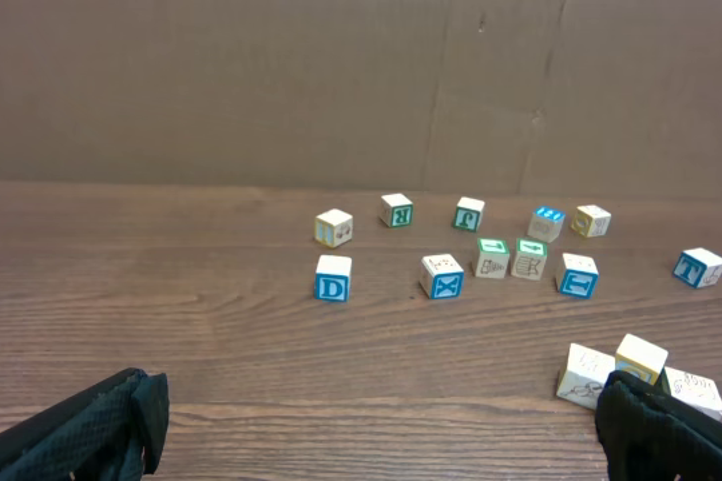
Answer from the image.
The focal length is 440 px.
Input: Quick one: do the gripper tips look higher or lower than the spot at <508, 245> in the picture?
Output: lower
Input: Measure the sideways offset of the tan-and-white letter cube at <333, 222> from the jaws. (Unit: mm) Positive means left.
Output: 35
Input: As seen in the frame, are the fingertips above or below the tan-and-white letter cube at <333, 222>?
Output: below
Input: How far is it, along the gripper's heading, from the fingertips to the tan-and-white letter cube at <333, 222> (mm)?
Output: 356
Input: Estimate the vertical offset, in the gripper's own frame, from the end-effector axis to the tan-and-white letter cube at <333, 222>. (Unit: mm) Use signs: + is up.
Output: -114
